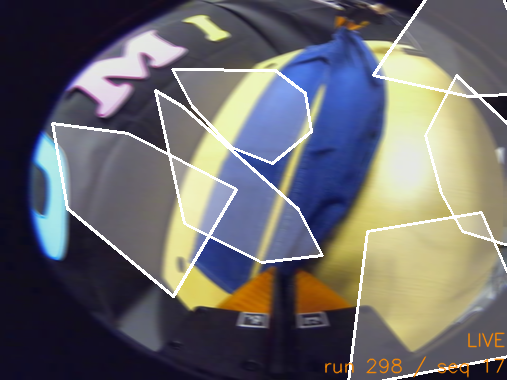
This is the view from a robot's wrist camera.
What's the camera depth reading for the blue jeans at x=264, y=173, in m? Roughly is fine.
0.21 meters
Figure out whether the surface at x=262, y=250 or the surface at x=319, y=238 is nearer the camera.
The surface at x=319, y=238
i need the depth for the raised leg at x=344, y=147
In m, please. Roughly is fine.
0.15 meters
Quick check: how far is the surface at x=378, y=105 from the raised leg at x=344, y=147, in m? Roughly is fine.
0.09 meters
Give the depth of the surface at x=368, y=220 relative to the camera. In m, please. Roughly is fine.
0.12 meters
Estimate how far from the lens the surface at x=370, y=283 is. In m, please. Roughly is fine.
0.10 meters
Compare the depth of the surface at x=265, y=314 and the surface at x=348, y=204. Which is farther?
The surface at x=348, y=204
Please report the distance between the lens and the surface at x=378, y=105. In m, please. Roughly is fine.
0.13 meters
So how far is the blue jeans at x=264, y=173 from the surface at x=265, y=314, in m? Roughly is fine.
0.17 meters
